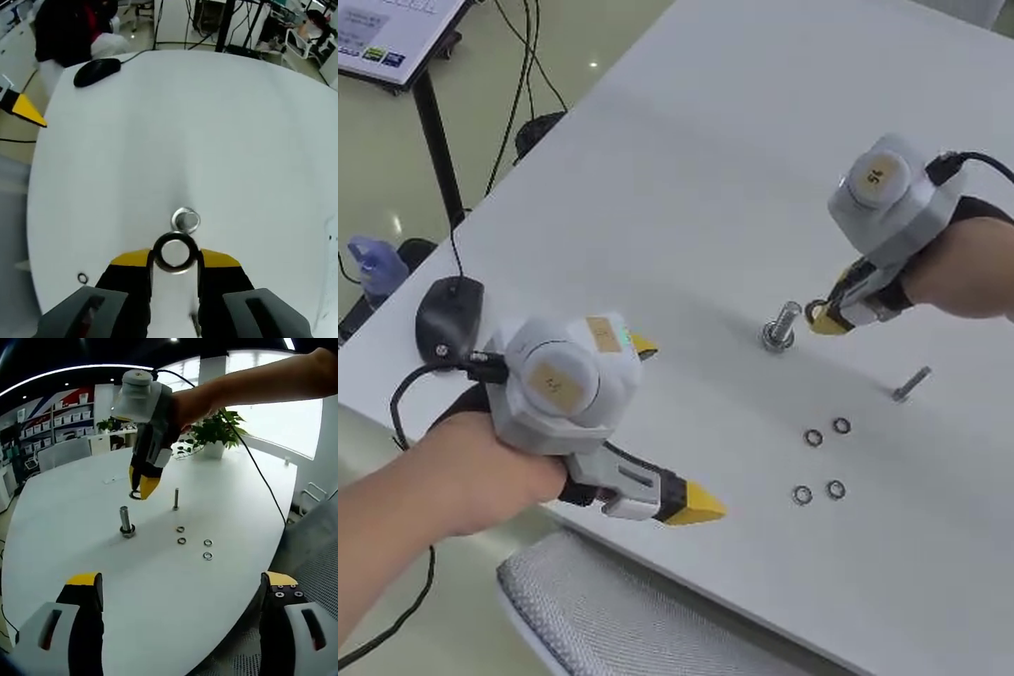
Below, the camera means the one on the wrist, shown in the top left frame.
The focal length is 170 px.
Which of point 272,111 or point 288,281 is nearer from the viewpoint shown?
point 288,281

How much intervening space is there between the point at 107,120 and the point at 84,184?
0.379 feet

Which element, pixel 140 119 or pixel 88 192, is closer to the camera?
pixel 88 192

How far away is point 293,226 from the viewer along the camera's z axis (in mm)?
213

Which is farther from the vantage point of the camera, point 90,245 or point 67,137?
point 67,137

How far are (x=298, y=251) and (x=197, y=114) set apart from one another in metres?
0.301

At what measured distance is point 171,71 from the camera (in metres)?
0.312

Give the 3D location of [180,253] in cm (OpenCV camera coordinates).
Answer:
(1.6, 11.2, 20.3)

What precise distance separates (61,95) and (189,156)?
1.018 feet

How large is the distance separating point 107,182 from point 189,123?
16.0cm

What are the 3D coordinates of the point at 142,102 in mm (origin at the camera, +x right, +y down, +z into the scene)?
(-46, -119, 282)

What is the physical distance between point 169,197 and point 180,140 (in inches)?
3.54

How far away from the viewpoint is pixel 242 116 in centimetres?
27.7

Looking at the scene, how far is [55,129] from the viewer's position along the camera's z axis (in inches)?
10.44

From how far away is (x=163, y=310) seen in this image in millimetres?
174

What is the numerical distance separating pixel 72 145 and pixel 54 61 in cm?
83.5

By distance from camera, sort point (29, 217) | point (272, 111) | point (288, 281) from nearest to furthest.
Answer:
point (288, 281) → point (29, 217) → point (272, 111)

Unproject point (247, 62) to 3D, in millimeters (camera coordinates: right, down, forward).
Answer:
(205, -281, 341)

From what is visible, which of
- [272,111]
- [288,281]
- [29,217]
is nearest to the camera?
[288,281]

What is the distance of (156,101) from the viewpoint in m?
0.282

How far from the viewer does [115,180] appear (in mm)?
234

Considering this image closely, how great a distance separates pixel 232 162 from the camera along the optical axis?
247mm

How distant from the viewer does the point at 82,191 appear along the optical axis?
228 mm
